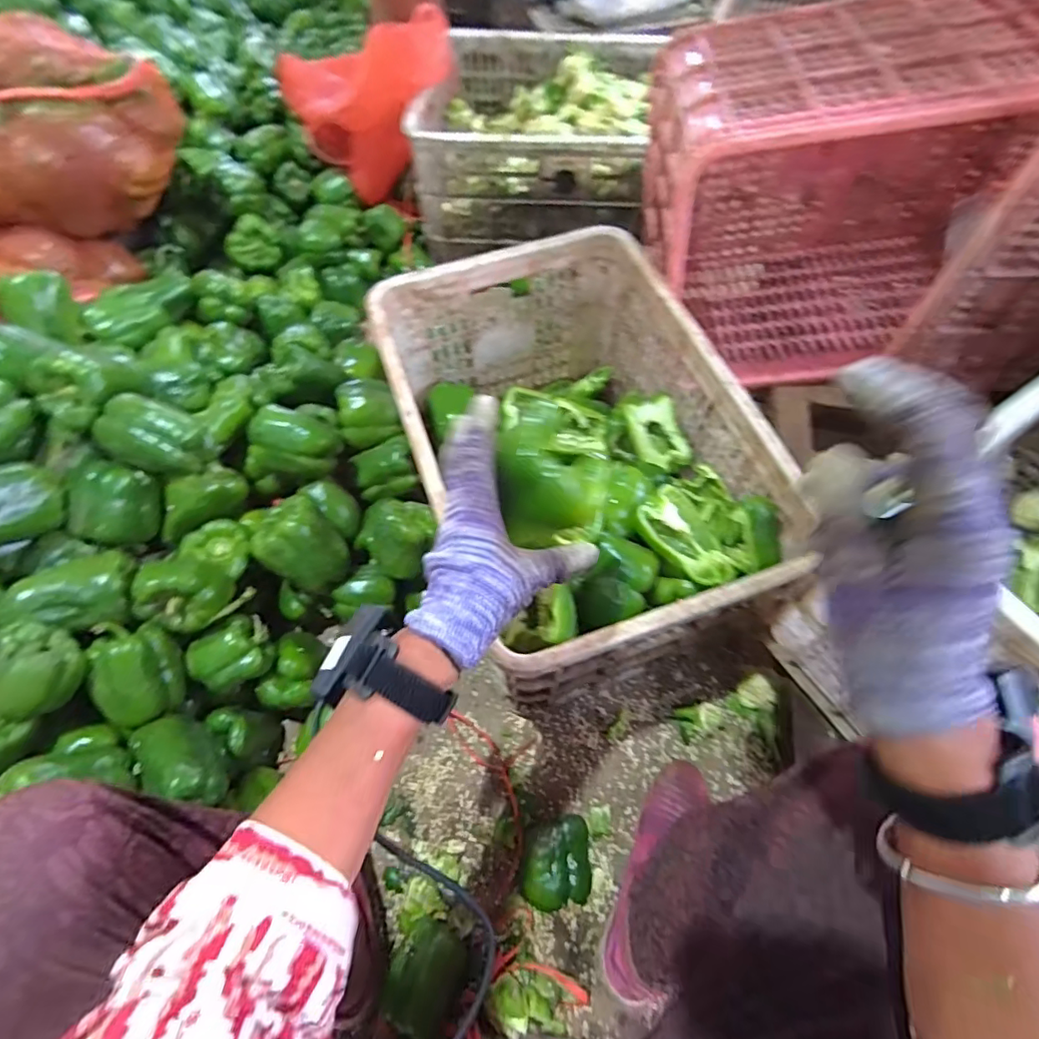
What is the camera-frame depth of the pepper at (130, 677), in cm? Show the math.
Opposite edges: (140, 626), (140, 727)
Actual size across the line of sight ≈ 10.8 cm
Size in the image = 727 - 626 = 101 px
Focal length ≈ 550 px
Depth = focal length × actual size / size in the image = 550 × 10.8 / 101 = 58.8 cm
